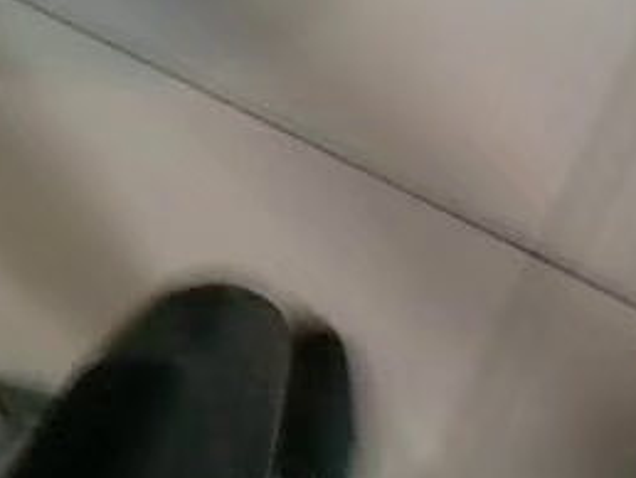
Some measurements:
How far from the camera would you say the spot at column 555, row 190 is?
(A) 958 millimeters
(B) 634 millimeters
B
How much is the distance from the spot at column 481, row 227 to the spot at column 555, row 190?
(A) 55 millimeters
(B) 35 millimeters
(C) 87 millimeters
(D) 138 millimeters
A
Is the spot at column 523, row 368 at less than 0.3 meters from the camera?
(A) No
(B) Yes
A
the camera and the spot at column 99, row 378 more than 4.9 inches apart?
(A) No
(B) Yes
A
